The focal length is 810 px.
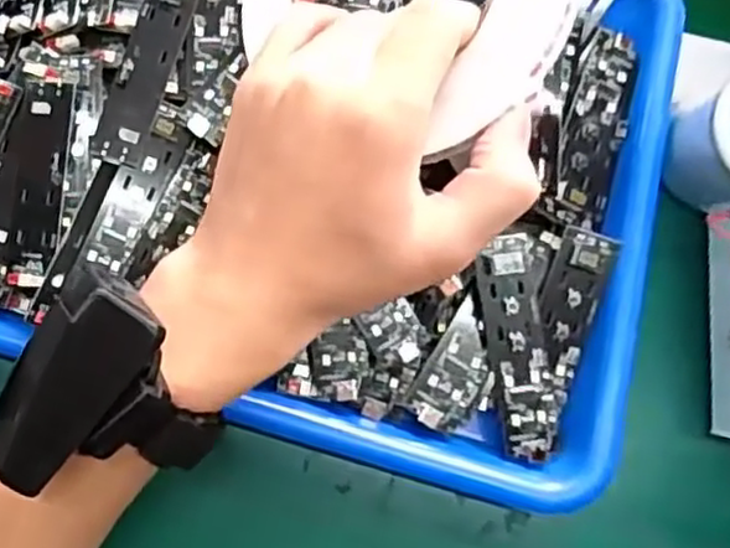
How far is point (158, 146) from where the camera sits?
0.342 meters

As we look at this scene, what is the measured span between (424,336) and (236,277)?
111 mm

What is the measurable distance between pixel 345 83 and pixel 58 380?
5.08 inches

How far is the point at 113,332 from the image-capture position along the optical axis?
24.2 cm

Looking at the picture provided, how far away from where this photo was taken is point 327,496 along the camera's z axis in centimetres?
36.7

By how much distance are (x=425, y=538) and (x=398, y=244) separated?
163mm

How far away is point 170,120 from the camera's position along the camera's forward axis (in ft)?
1.120

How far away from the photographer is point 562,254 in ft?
1.218

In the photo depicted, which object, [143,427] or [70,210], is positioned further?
[70,210]

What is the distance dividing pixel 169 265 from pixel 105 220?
6.3cm

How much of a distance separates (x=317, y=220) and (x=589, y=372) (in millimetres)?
162

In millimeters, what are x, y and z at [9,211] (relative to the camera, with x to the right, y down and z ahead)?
(-158, -27, 335)

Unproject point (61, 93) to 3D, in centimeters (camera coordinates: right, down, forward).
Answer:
(-13.1, -7.8, 32.8)

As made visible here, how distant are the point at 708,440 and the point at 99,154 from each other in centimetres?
28.8

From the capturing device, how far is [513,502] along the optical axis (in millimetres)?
359

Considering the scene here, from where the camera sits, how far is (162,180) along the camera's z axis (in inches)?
13.58

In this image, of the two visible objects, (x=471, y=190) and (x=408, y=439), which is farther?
(x=408, y=439)

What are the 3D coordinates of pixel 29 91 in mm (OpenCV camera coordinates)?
(-148, -81, 331)

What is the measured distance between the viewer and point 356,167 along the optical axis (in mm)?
252

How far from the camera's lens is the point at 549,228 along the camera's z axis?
37.6 cm

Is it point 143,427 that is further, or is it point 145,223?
point 145,223
